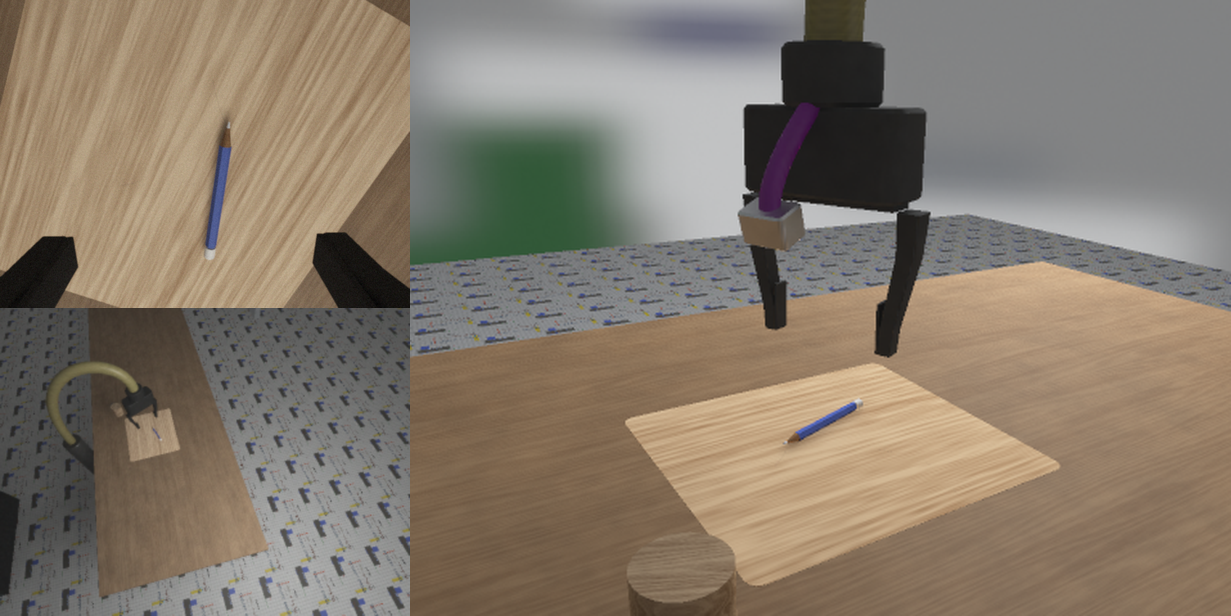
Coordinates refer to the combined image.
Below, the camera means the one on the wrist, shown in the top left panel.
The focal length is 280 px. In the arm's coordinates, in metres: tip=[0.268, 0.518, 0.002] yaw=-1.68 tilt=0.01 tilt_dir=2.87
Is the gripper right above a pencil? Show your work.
Pencil: pixel (218, 194)
Where the gripper would land: (196, 164)
Gap right in the image: about 0.014 m
Gap up in the image: about -0.019 m
Image right, in the arm's axes = (cos(yaw), sin(yaw)) = (cos(-1.68), sin(-1.68)) = (-0.109, -0.994)
Image up, in the arm's axes = (-sin(yaw), cos(yaw)) = (0.994, -0.109)
Move = gap right * image right + gap up * image up = 0.014 * (-0.109, -0.994) + (-0.019) * (0.994, -0.109) = (-0.020, -0.012) m
Goal = tip + move = (0.268, 0.518) + (-0.020, -0.012) = (0.248, 0.506) m
Length of the move = sqrt((-0.020)^2 + (-0.012)^2) = 0.023 m
Lined up (within 0.02 m)? 0.023 >= 0.02, so no
